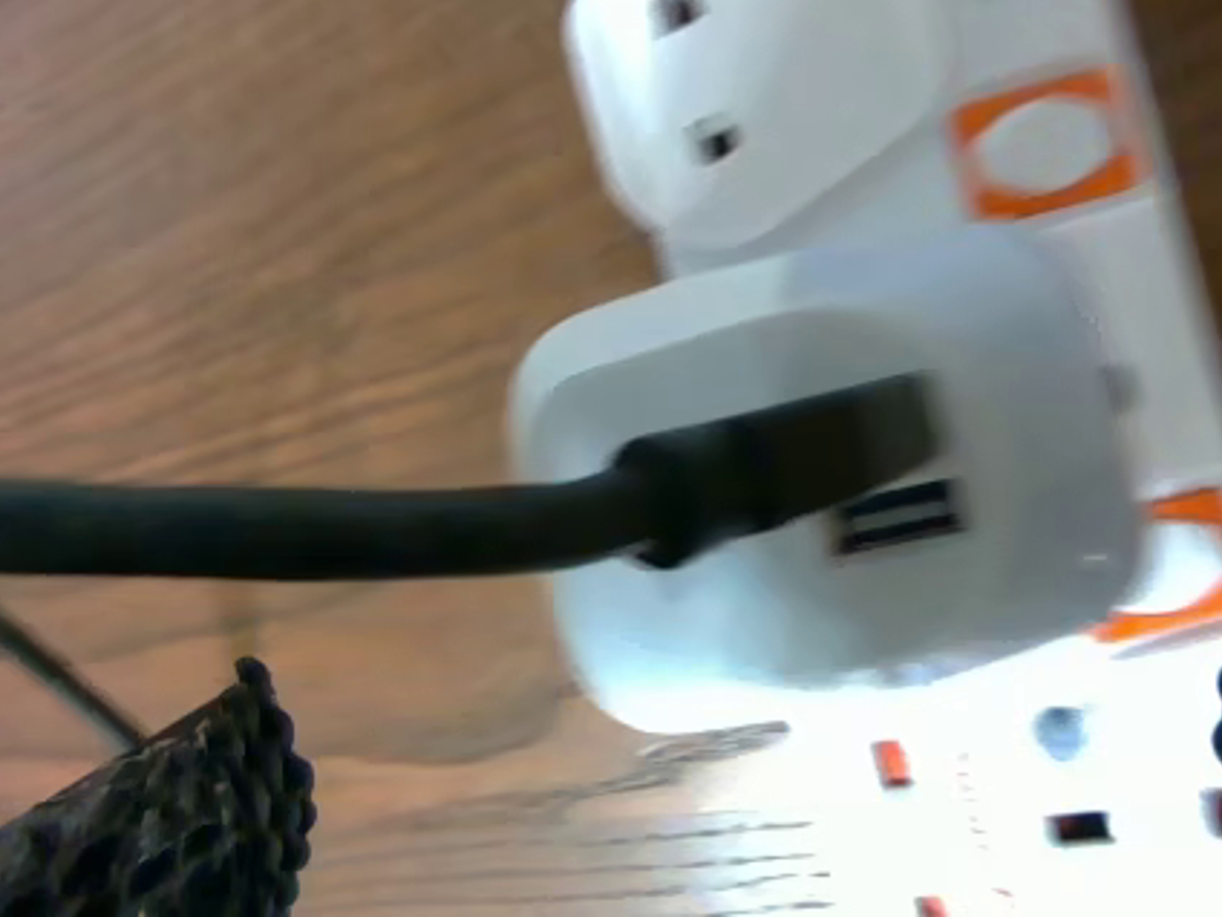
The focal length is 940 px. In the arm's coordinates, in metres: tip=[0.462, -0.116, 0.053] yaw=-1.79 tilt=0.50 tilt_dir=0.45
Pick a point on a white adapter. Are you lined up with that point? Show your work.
White adapter: pixel (920, 583)
Spot straight below the gripper: (741, 720)
Gap right in the picture ≈ 0.019 m
Gap up in the picture ≈ 0.016 m
Picture right, in the arm's axes = (cos(yaw), sin(yaw)) = (cos(-1.79), sin(-1.79)) = (-0.217, -0.976)
Picture up, in the arm's axes = (-sin(yaw), cos(yaw)) = (0.976, -0.217)
Move = gap right × picture right + gap up × picture up = 0.019 × (-0.217, -0.976) + 0.016 × (0.976, -0.217) = (0.011, -0.022) m
New position = tip + move = (0.462, -0.116) + (0.011, -0.022) = (0.473, -0.138) m
Distance to move = √(0.011² + (-0.022)²) = 0.025 m
Lined up (within 0.02 m)? 0.025 ≥ 0.02, so no
